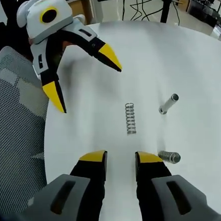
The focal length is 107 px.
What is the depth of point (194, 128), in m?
0.172
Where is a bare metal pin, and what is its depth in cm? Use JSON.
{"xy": [168, 104], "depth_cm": 15.3}
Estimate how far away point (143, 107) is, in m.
0.195
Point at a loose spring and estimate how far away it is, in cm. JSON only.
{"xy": [130, 117], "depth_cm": 18.9}
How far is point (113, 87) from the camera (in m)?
0.214
